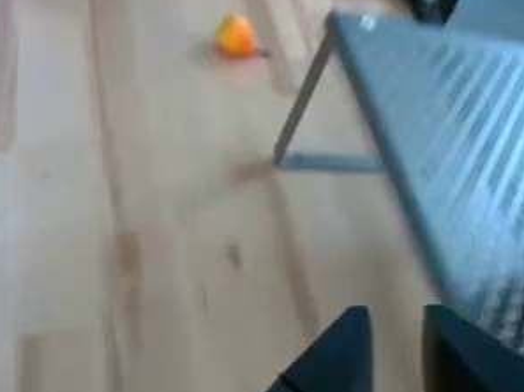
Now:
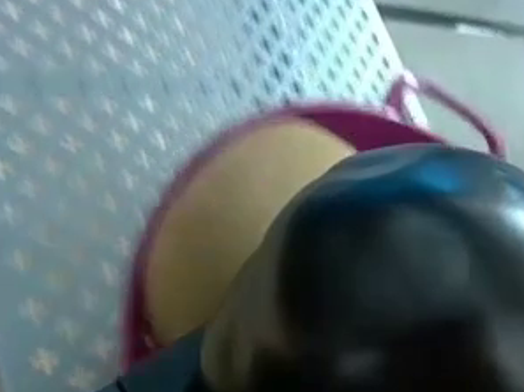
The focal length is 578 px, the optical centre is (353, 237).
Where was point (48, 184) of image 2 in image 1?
[449, 193]
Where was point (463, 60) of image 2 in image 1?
out of view
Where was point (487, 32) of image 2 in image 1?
out of view
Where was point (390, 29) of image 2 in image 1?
out of view
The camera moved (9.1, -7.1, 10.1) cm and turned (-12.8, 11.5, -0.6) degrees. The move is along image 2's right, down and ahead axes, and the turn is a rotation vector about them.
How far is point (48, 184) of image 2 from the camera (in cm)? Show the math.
Same point in image 1: (449, 193)
Lens distortion: small
With the camera's turn undone = (449, 193) rotated by (12.8, -11.5, 0.6) degrees = (334, 60)
Parallax in x = 334 − 48 = 286 px
Pixels from centre = 334 − 353 = -19 px
Depth = (focal length × move right − pixels from centre × move ahead) / parallax = (578 × 9.1 − (-19) × 10.1) / 286 = (5259.8 − (-191.9)) / 286 = 5451.7 / 286 = 19.1 cm
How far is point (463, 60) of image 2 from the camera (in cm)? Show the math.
Same point in image 1: out of view, so can't triangulate
Depth by eye ≈ 218.2 cm
